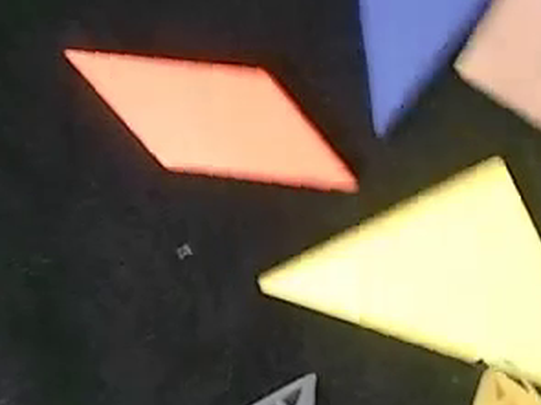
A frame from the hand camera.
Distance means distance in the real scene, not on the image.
What distance is there between the spot at pixel (538, 21) and the spot at pixel (77, 312)?
13.7 cm
The spot at pixel (538, 21) closer than the spot at pixel (50, 261)?
Yes
Can you tell how far the spot at pixel (68, 323) is from the camera?
22.6 cm
From where this photo was taken, how far away is the spot at pixel (404, 242)?
21.0 cm
Work out how far the spot at pixel (99, 279) is from the spot at pixel (68, 323).
1.5 cm
distance from camera to the spot at pixel (99, 279)?
22.3 cm
i need the depth for the spot at pixel (331, 125)
20.8 cm
